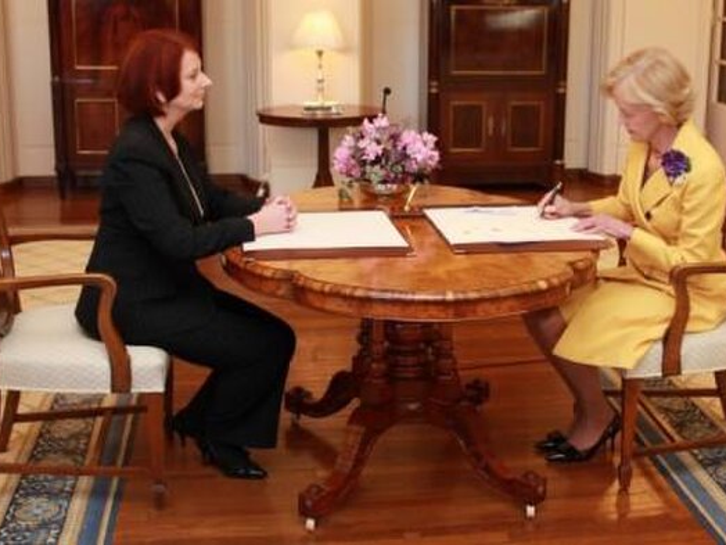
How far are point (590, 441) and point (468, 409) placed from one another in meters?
0.42

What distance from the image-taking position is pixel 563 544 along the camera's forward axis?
2912 mm

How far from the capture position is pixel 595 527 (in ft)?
9.83

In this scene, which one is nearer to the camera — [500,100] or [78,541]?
[78,541]

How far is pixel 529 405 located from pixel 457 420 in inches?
29.0

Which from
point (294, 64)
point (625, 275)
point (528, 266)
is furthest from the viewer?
point (294, 64)

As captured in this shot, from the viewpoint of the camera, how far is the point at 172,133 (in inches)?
127

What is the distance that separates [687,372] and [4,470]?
183cm

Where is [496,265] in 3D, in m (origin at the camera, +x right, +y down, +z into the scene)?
(0.32, -0.02, 2.80)

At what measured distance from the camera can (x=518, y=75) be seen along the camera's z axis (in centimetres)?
759

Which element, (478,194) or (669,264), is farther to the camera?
(478,194)

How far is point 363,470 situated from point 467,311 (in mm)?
907

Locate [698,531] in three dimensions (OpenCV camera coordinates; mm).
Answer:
(854, 659, 2968)

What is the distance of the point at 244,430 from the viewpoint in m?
3.24

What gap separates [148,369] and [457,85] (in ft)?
16.2

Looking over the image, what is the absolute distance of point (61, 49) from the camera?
24.1 feet

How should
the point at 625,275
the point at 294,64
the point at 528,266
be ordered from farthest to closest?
1. the point at 294,64
2. the point at 625,275
3. the point at 528,266

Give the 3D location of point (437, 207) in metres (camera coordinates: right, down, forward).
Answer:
(0.22, -0.20, 3.54)

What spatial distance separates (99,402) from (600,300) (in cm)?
174

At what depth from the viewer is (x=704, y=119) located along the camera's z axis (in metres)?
8.34

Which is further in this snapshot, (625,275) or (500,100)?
(500,100)

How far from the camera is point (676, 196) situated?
3.07m

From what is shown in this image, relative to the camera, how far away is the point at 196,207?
3.17m
